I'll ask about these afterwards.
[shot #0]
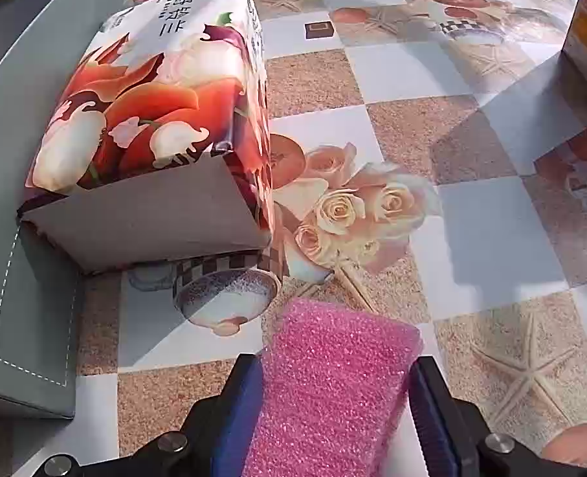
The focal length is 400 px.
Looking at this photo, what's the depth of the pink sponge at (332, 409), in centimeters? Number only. 11.0
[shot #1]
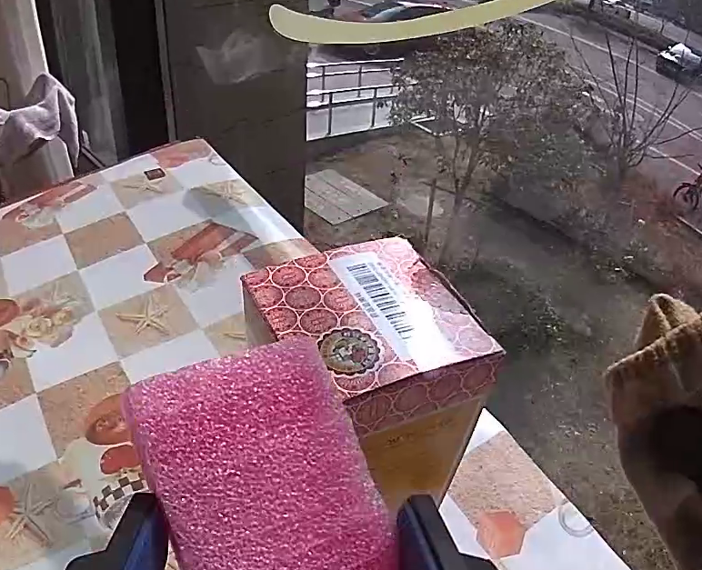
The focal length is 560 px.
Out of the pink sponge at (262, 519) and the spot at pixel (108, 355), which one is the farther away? spot at pixel (108, 355)
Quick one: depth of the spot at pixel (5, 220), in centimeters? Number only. 49.4
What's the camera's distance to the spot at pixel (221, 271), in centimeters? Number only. 45.8
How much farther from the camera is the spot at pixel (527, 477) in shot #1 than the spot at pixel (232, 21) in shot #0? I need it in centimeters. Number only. 16.5
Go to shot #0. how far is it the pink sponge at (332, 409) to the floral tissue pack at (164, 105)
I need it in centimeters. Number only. 11.5
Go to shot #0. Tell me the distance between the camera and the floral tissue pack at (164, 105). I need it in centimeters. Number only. 13.1
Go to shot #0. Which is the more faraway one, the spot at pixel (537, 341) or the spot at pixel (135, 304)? spot at pixel (135, 304)
